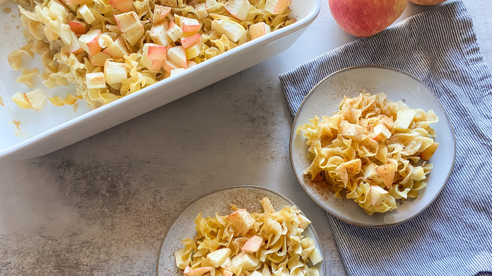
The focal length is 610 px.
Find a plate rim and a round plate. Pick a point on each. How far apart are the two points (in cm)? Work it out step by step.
Plate rim: pixel (335, 213), depth ≈ 59.3 cm
Round plate: pixel (393, 92), depth ≈ 62.3 cm
Gap across the image ≈ 13.6 cm
Depth gap = 62.3 - 59.3 = 3.0 cm
Straight-line distance = √(gap across the image² + depth gap²) = √(13.6² + 3.0²) = 13.9 cm
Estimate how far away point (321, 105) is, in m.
0.62
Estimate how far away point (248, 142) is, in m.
0.63
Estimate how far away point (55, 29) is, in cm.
54.8
